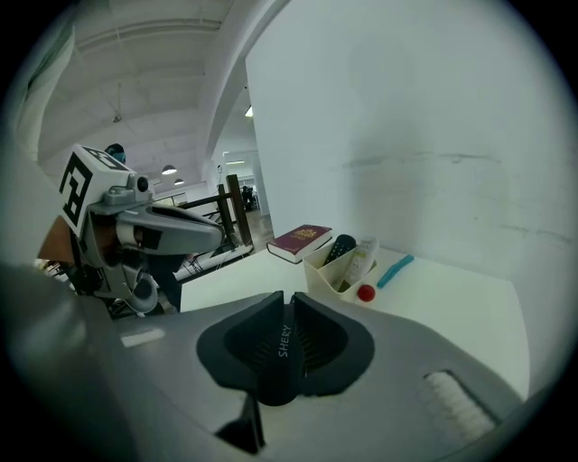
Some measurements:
How much distance lies between point (329, 194) and point (405, 288), point to point, in millimetres?
400 millimetres
How much distance lies between point (367, 133) and point (322, 127), point to point, in millimetres?
175 millimetres
How much distance lies between point (254, 223) and point (208, 137), point to point, in millimetres?
2496 millimetres
Does point (322, 127) appear closer to the camera than point (254, 223) in this picture?
yep
Relative to the camera, is point (209, 300) nearer than point (405, 288)?
nope
Is point (367, 133) out past 160 millimetres from the camera?
yep
